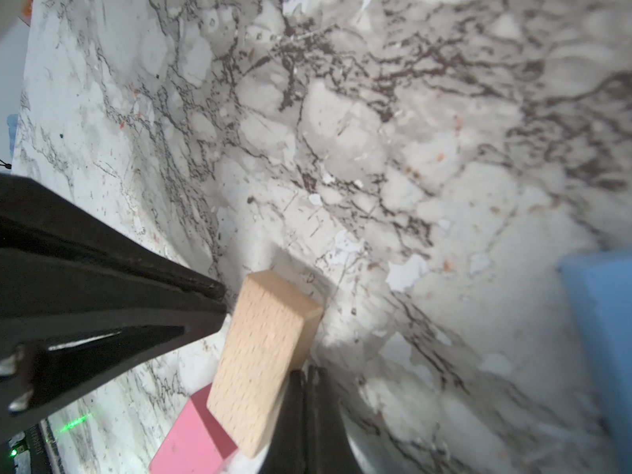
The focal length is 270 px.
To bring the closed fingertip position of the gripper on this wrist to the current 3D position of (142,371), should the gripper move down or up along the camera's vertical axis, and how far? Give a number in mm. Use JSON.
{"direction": "down", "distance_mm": 30}

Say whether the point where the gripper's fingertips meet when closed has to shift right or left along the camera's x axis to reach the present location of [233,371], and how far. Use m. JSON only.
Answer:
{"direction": "left", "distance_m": 0.027}

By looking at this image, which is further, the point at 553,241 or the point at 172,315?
the point at 172,315

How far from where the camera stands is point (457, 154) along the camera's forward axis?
0.08 meters

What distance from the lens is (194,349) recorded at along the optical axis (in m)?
0.14

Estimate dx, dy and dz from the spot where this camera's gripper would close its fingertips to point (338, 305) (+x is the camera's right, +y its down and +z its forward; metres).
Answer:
(0.013, -0.027, 0.000)

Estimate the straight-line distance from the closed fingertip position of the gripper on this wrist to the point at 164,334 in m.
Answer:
0.06

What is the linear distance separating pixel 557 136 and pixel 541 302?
0.124 feet

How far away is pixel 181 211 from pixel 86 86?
0.504 feet

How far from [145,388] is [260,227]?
5.31 inches

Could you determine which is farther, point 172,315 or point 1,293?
point 172,315

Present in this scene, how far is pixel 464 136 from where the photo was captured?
0.08 metres

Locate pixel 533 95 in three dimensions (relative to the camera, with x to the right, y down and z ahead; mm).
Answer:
(54, -33, 69)

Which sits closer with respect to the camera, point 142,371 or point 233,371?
point 233,371

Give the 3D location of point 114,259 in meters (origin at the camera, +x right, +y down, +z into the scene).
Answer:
(-0.069, 0.007, 0.086)

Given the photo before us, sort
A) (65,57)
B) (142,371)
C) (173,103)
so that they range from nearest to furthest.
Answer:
(173,103), (142,371), (65,57)

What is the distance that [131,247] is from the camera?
9.2 centimetres

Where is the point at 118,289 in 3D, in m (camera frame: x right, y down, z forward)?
(-0.062, 0.015, 0.080)

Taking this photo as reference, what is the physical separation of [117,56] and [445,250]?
22.7cm

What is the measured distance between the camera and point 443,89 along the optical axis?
0.08 meters

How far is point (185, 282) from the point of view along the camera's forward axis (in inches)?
4.08

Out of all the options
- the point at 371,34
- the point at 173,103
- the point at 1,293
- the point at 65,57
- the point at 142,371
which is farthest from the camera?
the point at 65,57

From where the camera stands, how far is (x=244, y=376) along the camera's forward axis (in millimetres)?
97

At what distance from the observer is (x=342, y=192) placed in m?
0.09

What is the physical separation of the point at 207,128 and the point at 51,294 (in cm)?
9.0

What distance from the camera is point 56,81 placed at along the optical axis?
22.6 cm

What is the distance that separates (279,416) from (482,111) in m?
0.10
